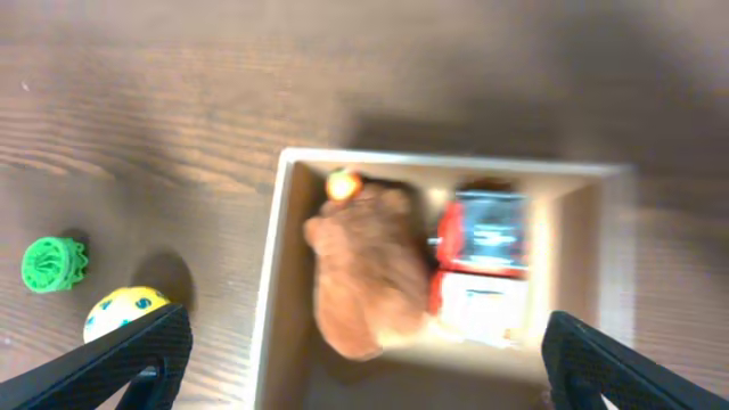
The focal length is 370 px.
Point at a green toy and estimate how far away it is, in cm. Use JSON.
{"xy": [54, 257], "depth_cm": 34.4}
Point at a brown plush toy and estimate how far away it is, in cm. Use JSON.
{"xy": [370, 290], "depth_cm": 22.2}
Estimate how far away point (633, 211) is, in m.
0.28
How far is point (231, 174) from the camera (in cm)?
34.6
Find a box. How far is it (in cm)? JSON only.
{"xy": [436, 375], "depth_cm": 28.4}
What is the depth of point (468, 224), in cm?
21.8
